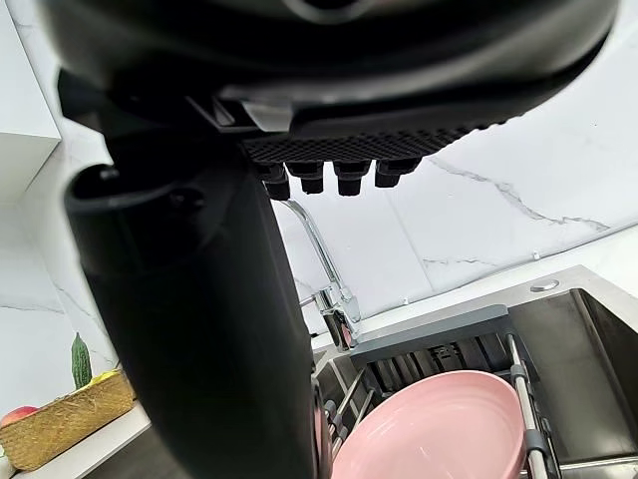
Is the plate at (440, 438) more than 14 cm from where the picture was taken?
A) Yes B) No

A)

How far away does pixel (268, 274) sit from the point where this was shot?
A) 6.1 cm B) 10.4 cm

A)

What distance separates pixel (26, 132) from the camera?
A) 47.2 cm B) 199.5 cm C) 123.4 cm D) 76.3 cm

D)

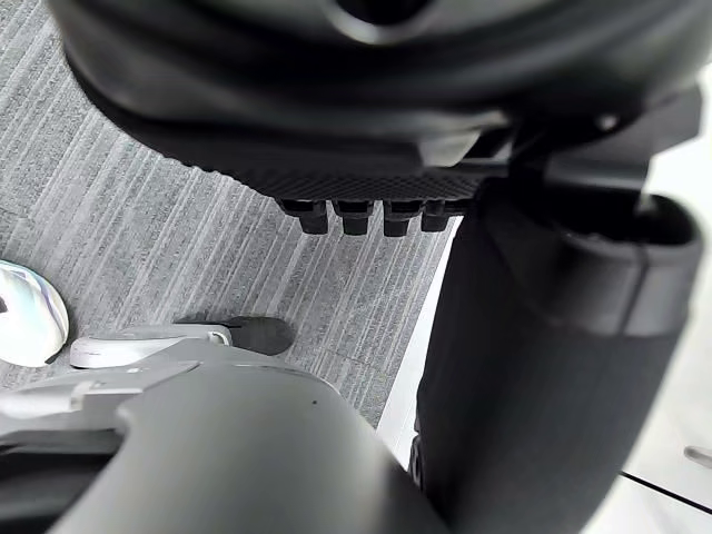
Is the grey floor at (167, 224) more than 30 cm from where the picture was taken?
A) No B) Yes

B)

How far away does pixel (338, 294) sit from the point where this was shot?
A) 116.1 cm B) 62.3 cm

B)

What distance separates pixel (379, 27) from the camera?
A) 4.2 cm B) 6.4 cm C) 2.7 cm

A)

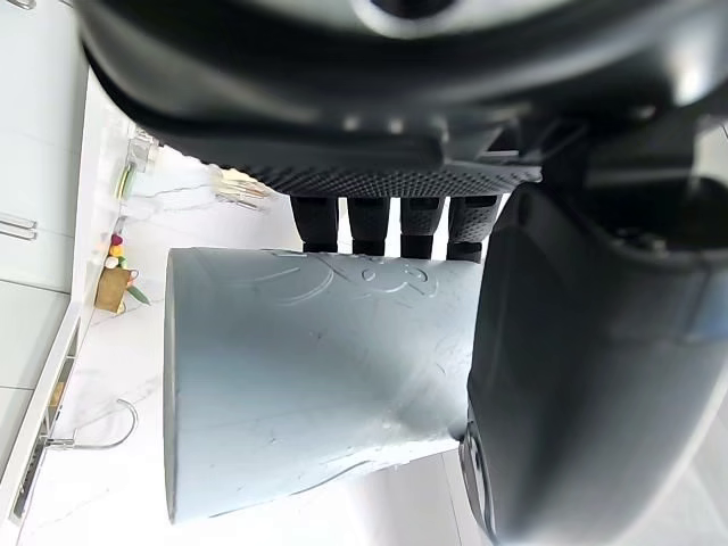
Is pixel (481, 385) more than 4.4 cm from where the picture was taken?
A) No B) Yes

B)

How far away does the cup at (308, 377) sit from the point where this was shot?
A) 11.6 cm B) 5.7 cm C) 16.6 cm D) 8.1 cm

D)

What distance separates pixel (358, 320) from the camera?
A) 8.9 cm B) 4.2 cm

A)

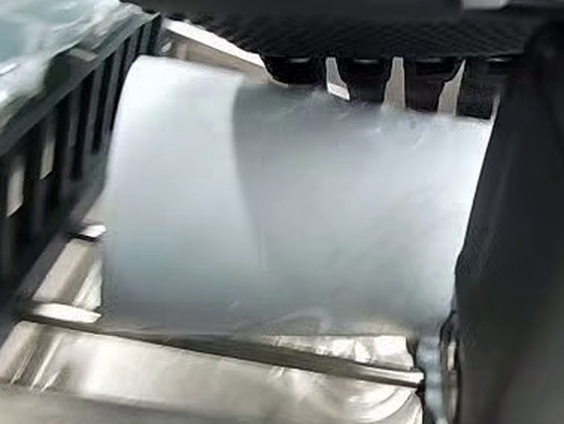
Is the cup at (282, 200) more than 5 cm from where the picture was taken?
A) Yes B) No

A)

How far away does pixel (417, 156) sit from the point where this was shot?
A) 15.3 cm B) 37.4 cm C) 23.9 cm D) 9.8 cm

D)

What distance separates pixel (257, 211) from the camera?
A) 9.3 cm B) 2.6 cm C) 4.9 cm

A)

